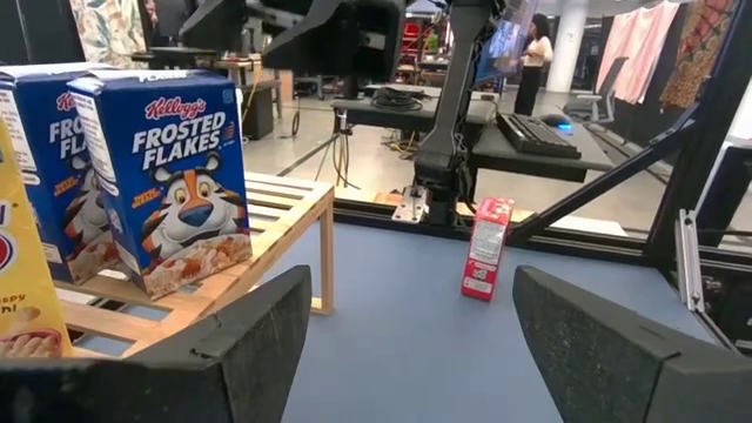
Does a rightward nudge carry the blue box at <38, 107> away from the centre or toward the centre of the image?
Toward the centre
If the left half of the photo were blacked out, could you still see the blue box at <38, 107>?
No
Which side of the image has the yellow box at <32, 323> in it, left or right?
Left
